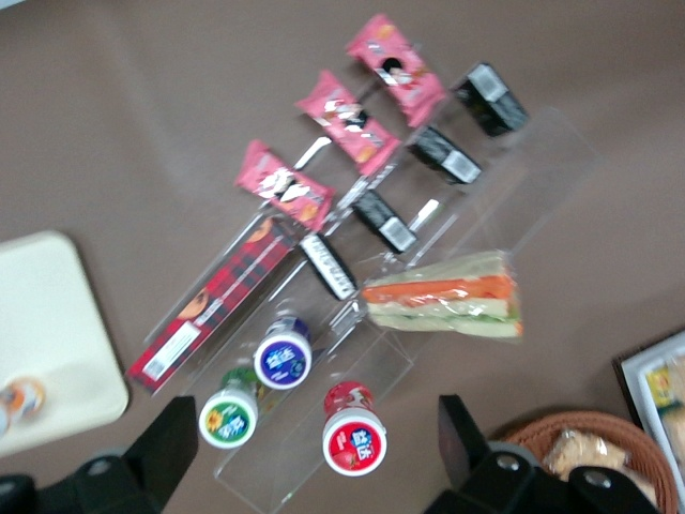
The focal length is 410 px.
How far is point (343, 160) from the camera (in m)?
0.549
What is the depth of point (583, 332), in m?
0.596
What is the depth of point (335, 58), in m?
0.537
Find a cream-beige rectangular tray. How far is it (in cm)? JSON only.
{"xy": [54, 334], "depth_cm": 55.0}
